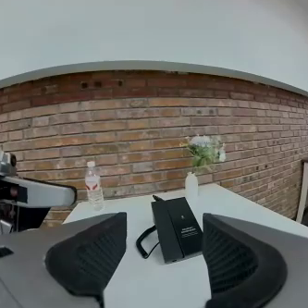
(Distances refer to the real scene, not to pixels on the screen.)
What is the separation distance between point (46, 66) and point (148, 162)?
2.352 feet

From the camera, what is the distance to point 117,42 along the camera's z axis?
547 mm

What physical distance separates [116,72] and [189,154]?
63.1cm

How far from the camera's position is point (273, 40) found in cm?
71.5

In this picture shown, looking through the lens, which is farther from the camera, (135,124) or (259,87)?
(259,87)

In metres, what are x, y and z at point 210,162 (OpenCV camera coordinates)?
(0.262, 0.040, 0.621)

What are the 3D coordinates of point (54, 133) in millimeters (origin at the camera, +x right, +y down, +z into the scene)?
(-548, -106, 673)

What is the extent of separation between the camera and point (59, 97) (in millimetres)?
660

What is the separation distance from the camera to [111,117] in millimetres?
719

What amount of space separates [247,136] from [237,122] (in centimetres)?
13.6

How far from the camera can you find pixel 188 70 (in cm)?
70.8

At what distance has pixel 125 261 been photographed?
0.32 metres

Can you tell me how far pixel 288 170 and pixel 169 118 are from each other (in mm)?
1258

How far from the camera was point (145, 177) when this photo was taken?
0.77 m

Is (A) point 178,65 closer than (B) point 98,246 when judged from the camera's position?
No

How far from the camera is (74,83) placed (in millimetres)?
666

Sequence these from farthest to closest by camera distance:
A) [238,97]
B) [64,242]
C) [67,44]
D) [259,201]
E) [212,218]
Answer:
[259,201] > [238,97] > [67,44] > [212,218] > [64,242]

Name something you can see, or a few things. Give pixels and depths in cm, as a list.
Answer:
- telephone (178, 228): 36.8 cm
